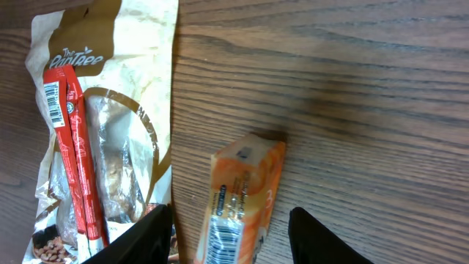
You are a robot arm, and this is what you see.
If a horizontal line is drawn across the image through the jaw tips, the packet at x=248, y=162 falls above it.
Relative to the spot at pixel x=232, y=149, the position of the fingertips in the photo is lower.
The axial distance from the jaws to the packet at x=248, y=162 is 1.4 centimetres.
